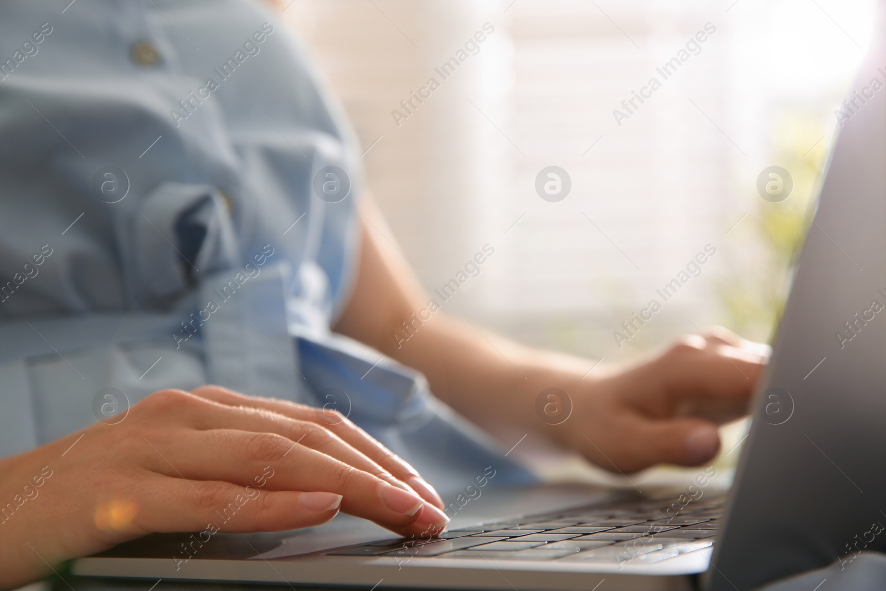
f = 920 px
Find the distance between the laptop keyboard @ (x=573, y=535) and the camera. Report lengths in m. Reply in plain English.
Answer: Maybe 0.298 meters.
